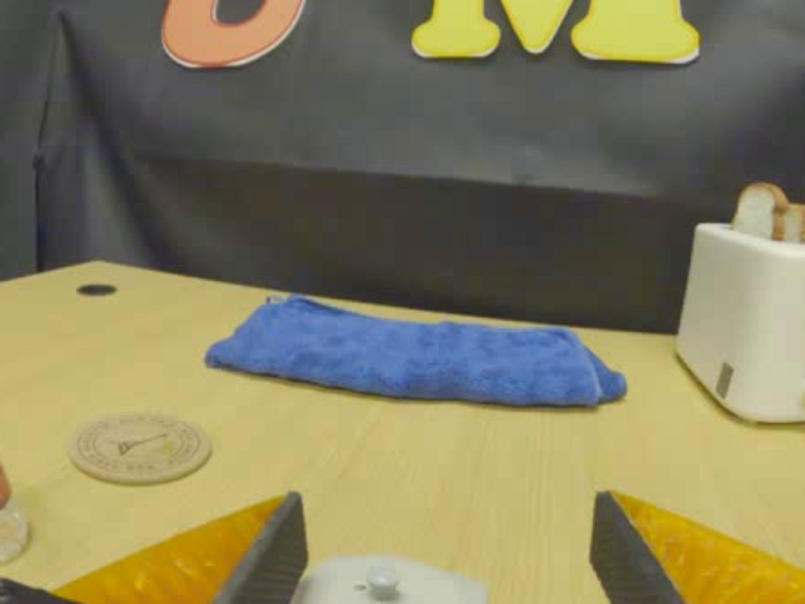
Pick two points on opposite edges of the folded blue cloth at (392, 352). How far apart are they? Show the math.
Actual size ≈ 35.7 cm
Edge pixels: (232, 333), (624, 381)
Size in pixels = sqrt((624 - 232)^2 + (381 - 333)^2) = 395 px
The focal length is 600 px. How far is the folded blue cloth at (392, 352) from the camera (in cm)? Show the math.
Depth = focal length * actual size / size in pixels = 600 * 35.7 / 395 = 54.2 cm
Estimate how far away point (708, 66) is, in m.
0.617
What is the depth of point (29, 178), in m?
1.080
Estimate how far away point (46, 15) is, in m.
0.988
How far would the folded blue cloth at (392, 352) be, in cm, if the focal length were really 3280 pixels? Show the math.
Depth = focal length * actual size / size in pixels = 3280 * 35.7 / 395 = 296.4 cm
